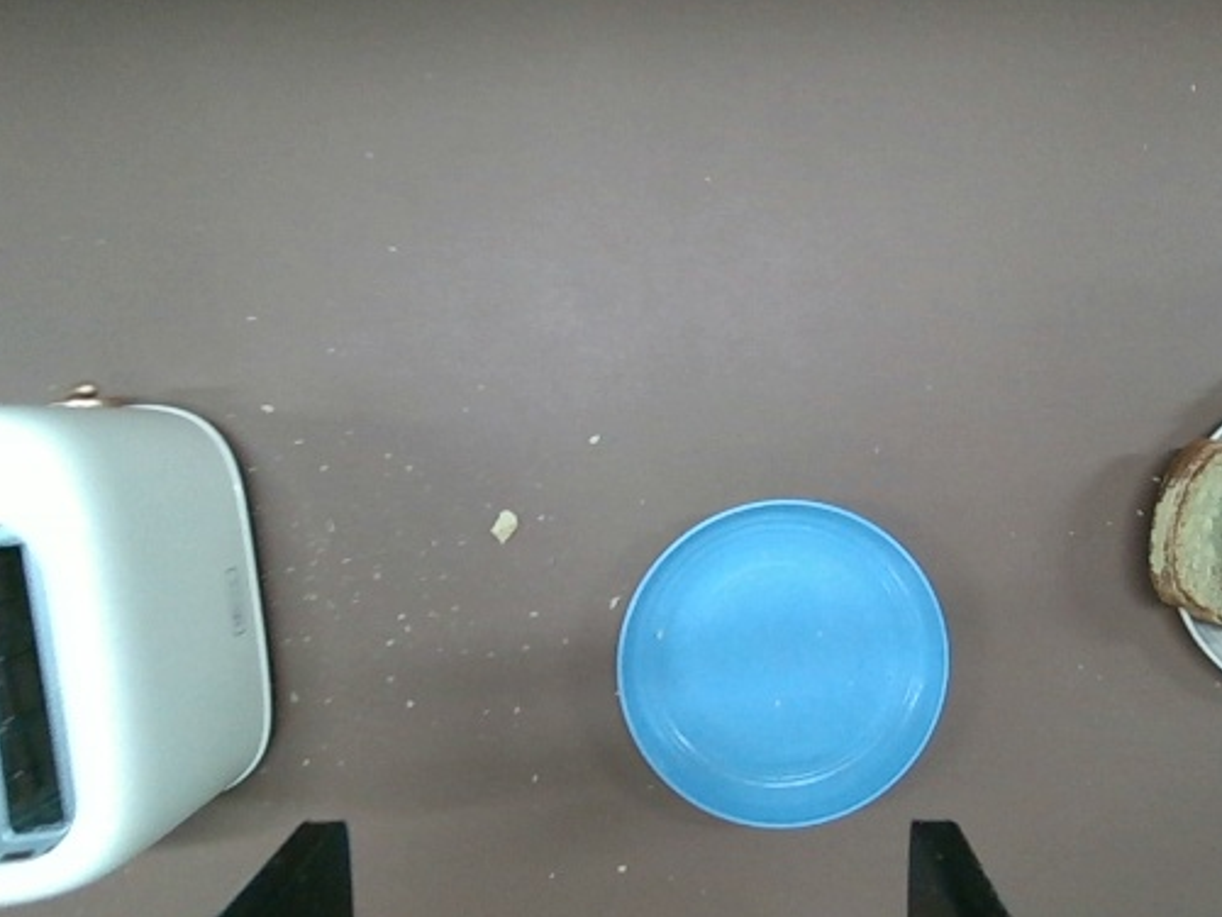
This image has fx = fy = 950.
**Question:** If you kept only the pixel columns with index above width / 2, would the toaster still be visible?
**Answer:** no

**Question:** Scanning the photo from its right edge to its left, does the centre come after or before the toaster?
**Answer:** before

